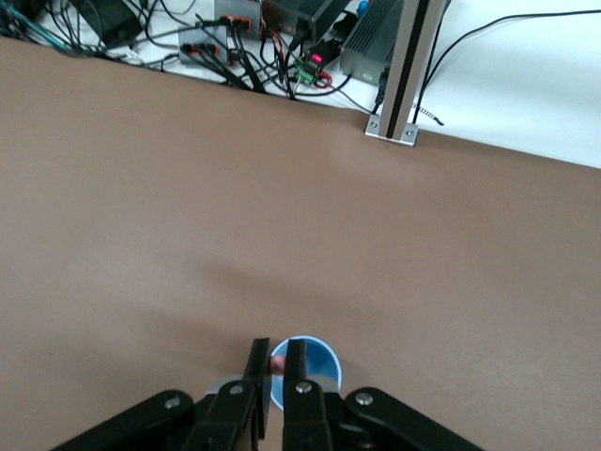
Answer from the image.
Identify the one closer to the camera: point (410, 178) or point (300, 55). point (410, 178)
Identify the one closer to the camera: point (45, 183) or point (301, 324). point (301, 324)
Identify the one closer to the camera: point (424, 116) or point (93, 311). point (93, 311)
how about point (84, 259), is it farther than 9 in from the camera Yes.
